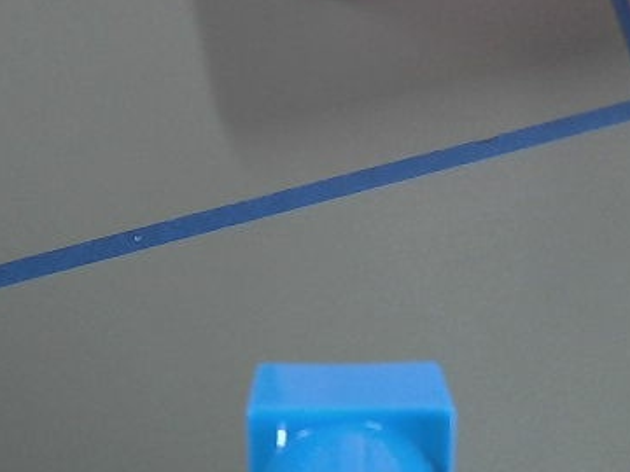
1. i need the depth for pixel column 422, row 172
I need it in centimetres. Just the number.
39.6
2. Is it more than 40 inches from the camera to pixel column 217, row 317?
Nope.
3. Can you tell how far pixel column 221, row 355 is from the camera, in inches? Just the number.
14.3
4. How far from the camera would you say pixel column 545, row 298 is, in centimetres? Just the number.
39.8
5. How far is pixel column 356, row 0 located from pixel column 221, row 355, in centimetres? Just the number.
18.4
